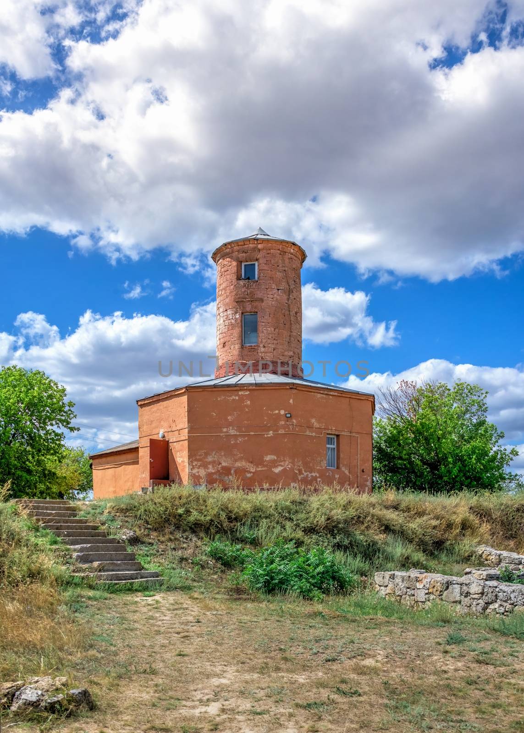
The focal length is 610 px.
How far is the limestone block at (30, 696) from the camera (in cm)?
562.1
